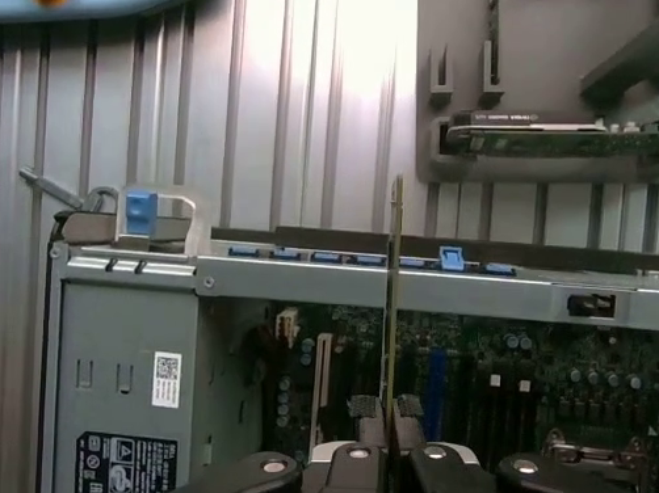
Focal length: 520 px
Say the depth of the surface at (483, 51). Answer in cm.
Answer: About 35.4 cm.
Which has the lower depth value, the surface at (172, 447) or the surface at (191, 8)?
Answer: The surface at (172, 447).
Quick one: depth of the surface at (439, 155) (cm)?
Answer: About 34.4 cm.
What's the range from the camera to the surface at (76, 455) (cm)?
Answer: About 25.1 cm.
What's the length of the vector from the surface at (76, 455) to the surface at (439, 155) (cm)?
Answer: About 27.0 cm.
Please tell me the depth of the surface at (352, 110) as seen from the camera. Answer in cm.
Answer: About 38.9 cm.
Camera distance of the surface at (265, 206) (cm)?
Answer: About 39.8 cm.
